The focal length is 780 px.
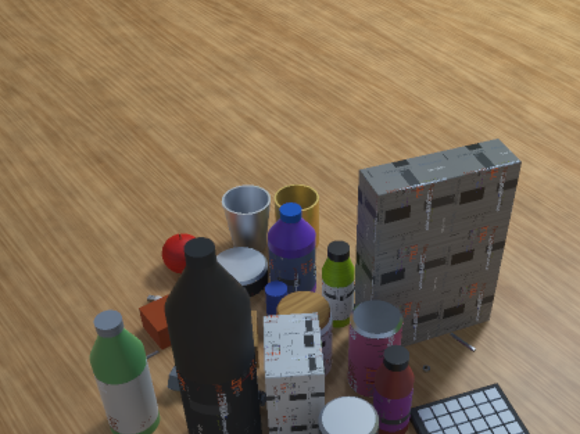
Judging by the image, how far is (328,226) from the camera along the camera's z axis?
127.4 centimetres

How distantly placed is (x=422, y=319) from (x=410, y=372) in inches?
6.22

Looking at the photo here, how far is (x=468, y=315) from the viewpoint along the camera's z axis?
1.071 m

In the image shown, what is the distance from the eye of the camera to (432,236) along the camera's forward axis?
0.947 metres

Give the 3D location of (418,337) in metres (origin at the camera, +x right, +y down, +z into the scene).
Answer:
(0.178, 0.168, 1.062)

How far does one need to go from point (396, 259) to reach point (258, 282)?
0.856ft

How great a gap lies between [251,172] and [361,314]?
0.515 metres

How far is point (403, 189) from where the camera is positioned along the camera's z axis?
2.901ft

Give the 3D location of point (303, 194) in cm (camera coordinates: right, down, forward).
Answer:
(2.1, -3.5, 122.6)

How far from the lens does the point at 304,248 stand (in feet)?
3.537

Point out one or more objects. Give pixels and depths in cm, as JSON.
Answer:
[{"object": "bottle", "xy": [393, 393], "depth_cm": 89.0}]

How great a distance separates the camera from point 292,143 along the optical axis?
4.817 feet

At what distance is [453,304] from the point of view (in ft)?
3.424

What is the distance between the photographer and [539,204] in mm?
1306

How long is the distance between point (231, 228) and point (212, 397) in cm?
39.8
